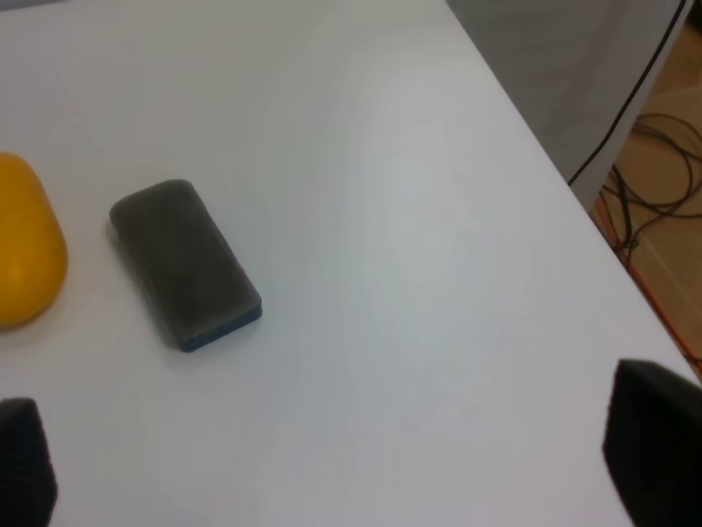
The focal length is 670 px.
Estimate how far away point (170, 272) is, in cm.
34.3
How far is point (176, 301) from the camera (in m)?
0.33
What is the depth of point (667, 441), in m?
0.10
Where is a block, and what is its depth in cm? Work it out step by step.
Pixel: (184, 265)
Endpoints: (138, 286), (225, 239)
Apparent size = √((225 − 138)² + (286 − 239)²) = 99 px
Physical size ≈ 5.0 cm
Distance = focal length × physical size ÷ apparent size = 670 × 5.0 ÷ 99 = 33.8 cm
